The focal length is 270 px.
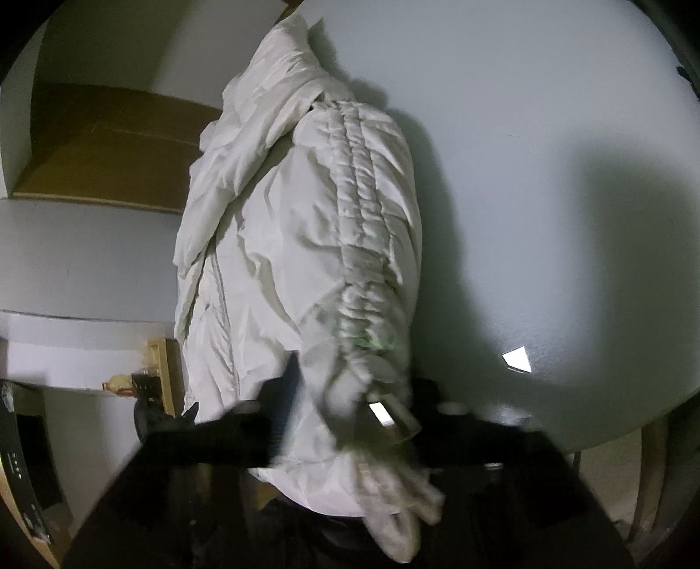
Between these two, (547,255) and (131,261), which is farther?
(131,261)

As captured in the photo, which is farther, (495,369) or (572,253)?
(495,369)

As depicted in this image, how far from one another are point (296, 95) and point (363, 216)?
11.8cm

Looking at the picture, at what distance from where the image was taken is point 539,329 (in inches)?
3.91

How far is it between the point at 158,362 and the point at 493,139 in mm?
1194

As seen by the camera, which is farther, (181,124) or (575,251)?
(181,124)

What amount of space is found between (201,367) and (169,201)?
1.006 m

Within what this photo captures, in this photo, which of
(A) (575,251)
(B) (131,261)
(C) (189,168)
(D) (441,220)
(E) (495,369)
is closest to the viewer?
(A) (575,251)

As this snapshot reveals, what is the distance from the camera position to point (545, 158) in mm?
94

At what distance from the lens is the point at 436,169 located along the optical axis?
0.144 metres

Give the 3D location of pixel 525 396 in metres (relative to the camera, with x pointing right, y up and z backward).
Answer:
(0.085, -0.053, -0.100)

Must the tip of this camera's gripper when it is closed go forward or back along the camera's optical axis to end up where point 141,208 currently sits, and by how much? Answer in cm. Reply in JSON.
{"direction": "forward", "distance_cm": 74.5}

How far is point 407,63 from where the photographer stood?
6.16 inches

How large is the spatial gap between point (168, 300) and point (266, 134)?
87.2cm

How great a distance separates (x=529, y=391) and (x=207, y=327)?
32.4 cm

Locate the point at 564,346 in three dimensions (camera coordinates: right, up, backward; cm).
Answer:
(9.7, -2.7, -8.9)

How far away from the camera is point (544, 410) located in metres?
0.091

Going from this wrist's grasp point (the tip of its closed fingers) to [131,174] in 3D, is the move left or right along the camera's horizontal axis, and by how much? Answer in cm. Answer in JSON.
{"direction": "left", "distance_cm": 101.2}

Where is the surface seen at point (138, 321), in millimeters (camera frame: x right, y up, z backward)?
(-702, -117, -697)

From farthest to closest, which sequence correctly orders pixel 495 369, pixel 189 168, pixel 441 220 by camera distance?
1. pixel 189 168
2. pixel 441 220
3. pixel 495 369

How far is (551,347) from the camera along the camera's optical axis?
3.69 inches

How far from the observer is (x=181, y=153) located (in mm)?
1129

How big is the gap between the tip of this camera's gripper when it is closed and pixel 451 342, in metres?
0.055

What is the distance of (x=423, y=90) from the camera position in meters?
0.148

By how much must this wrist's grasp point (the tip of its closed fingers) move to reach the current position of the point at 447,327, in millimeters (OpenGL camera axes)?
(53, 14, -7)

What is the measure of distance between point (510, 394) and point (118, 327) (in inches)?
38.86

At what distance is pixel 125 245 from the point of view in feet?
2.485
